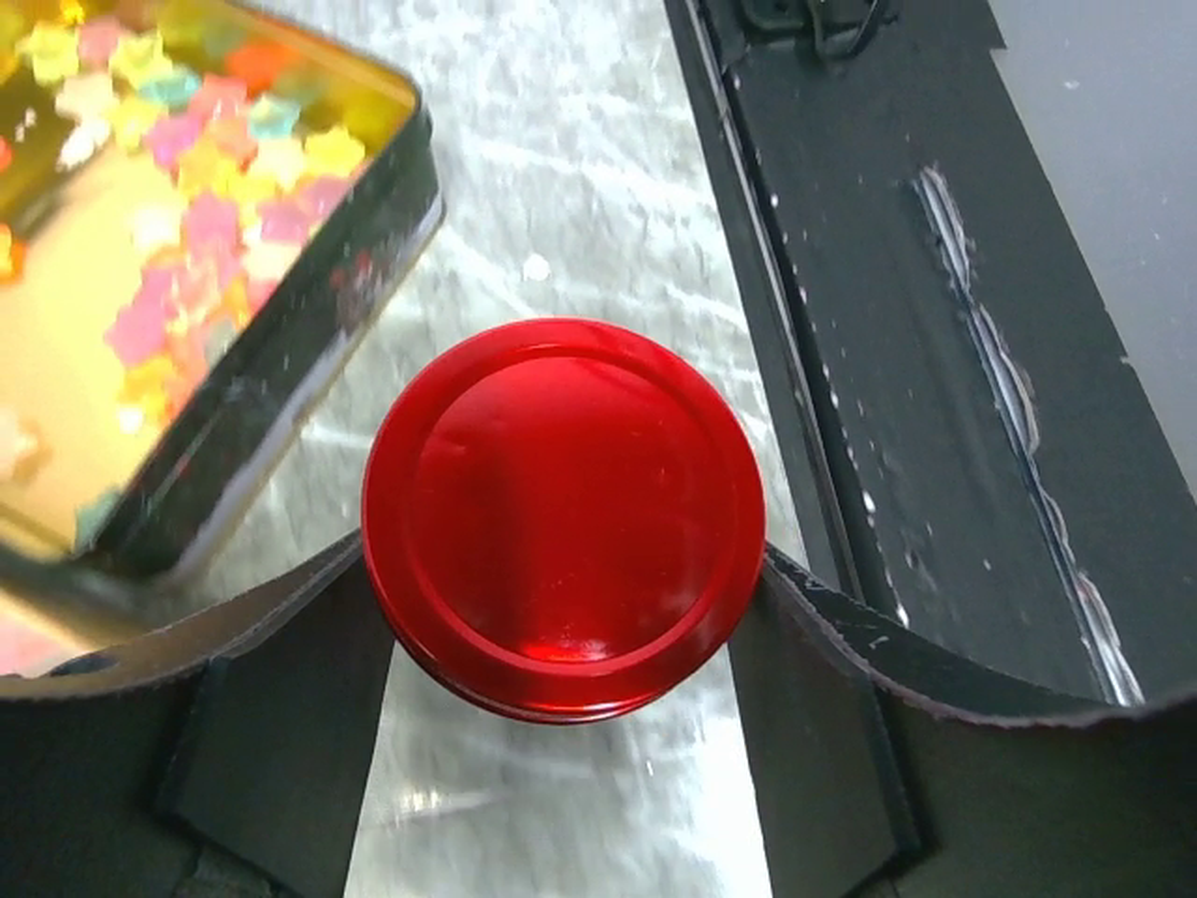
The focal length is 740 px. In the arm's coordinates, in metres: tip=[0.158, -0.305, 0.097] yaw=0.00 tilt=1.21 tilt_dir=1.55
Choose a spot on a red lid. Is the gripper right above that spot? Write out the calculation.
Red lid: pixel (563, 515)
Going straight down, the gripper lands at: (566, 540)
Offset right in the image ≈ -0.001 m
Offset up in the image ≈ -0.004 m
Image right, in the arm's axes = (cos(yaw), sin(yaw)) = (cos(0.00), sin(0.00)) = (1.000, 0.000)
Image up, in the arm's axes = (-sin(yaw), cos(yaw)) = (0.000, 1.000)
Move = offset right × image right + offset up × image up = -0.001 × (1.000, 0.000) + (-0.004) × (0.000, 1.000) = (-0.001, -0.004) m
Goal = tip + move = (0.158, -0.305) + (-0.001, -0.004) = (0.157, -0.309) m
Distance to move = √((-0.001)² + (-0.004)²) = 0.004 m
Lined up (within 0.02 m)? 0.004 < 0.02, so yes
